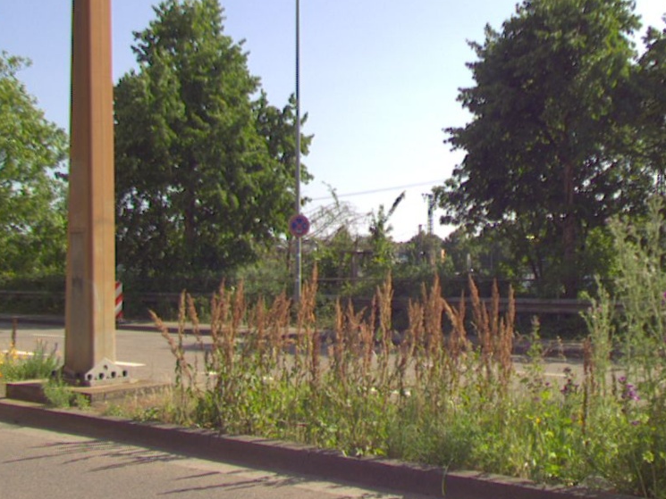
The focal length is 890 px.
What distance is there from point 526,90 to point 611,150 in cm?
260

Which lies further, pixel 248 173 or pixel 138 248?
pixel 138 248

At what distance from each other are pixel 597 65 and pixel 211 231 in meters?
20.1

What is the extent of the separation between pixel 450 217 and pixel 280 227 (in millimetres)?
5451

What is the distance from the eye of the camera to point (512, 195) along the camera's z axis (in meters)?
23.5

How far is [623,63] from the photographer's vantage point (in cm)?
1901

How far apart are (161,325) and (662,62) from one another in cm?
2058

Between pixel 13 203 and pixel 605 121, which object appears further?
pixel 13 203

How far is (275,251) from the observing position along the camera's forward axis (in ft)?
97.2

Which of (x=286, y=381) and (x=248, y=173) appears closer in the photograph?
(x=286, y=381)

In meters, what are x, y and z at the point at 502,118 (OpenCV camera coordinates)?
(3.95, -2.96, 20.45)

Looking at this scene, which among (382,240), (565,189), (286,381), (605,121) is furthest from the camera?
(382,240)

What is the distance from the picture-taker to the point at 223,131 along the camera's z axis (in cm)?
2803

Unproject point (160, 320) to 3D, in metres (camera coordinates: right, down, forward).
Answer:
(-1.38, 0.55, 7.26)

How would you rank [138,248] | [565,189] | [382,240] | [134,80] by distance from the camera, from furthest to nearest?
1. [138,248]
2. [382,240]
3. [134,80]
4. [565,189]

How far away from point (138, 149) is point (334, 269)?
25.0ft

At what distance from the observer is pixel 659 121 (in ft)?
66.2

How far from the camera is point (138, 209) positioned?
114 feet

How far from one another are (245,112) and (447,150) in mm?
8257

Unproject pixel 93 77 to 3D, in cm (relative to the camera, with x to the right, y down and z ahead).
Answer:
(-246, -173, 939)

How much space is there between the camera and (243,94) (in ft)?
98.9

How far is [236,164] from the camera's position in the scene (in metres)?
29.0

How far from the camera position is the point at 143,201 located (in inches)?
1354
